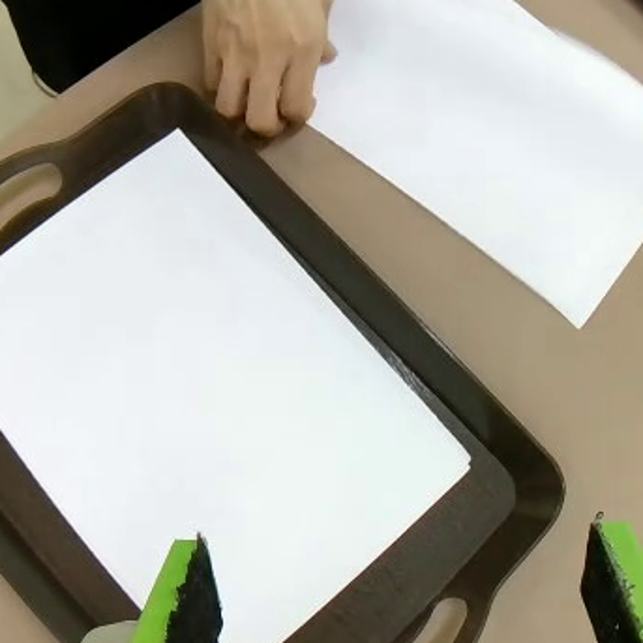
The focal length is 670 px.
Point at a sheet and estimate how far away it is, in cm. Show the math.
Position in the image: (180, 387)
Edge pixels: (65, 515), (318, 289)
Apparent size = √((318 − 65)² + (515 − 289)²) = 339 px
Real size ≈ 21.4 cm
Depth = focal length × real size / apparent size = 670 × 21.4 / 339 = 42.3 cm
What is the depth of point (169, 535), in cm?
38.0
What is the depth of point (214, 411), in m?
0.403
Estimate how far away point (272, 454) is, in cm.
40.4
